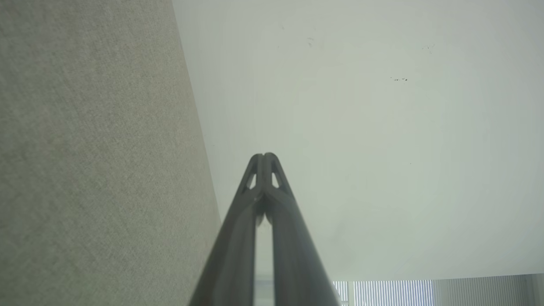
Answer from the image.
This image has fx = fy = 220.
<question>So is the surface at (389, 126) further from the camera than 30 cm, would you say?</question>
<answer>Yes.</answer>
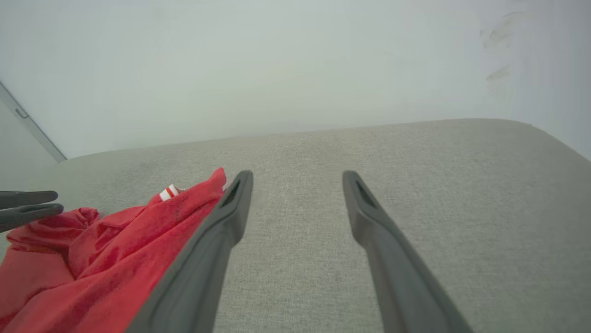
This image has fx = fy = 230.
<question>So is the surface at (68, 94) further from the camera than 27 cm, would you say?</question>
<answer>Yes.</answer>
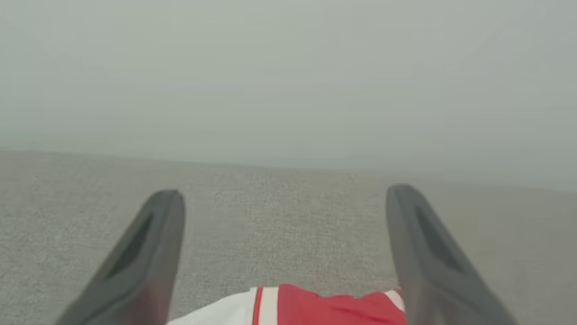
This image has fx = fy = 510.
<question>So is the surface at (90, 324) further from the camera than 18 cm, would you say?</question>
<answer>No.</answer>
